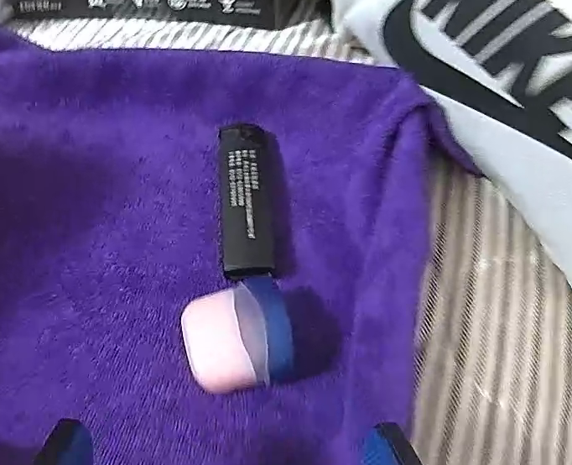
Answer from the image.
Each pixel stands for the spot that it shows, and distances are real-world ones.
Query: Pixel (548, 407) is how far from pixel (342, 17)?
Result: 8.8 in.
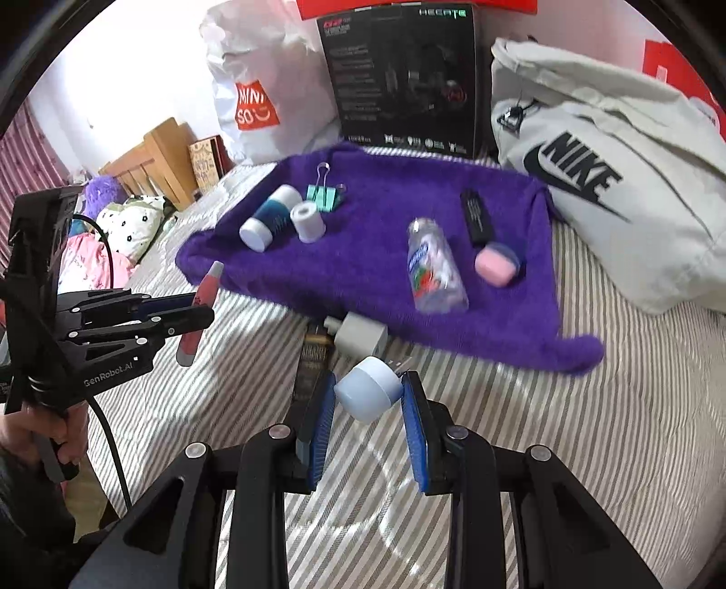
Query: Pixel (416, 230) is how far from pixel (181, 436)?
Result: 10.7 in.
